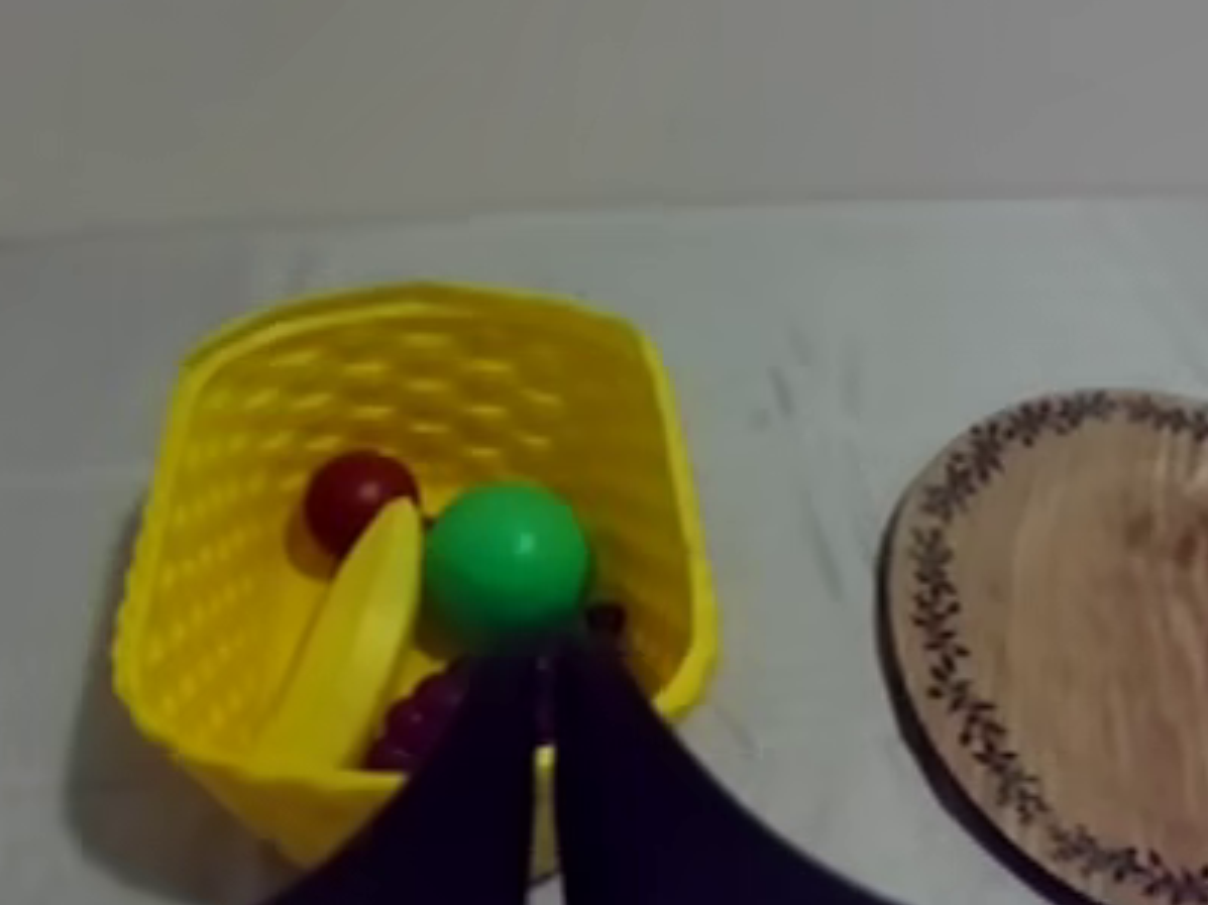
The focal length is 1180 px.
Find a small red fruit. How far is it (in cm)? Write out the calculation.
Position in the image: (358, 497)
Edges: (306, 530), (399, 462)
Apparent span = sqrt((399 - 306)^2 + (530 - 462)^2) = 115 px
Physical span ≈ 4.8 cm
Distance from the camera = focal length * physical span / apparent span = 1180 * 4.8 / 115 = 49.3 cm
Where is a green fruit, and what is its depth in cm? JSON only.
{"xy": [504, 558], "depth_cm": 43.5}
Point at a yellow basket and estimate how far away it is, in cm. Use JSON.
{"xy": [195, 579], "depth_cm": 41.6}
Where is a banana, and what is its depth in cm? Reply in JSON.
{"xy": [358, 652], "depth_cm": 41.7}
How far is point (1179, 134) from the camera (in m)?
0.71
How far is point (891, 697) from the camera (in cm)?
44.9
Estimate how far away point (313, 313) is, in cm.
47.7
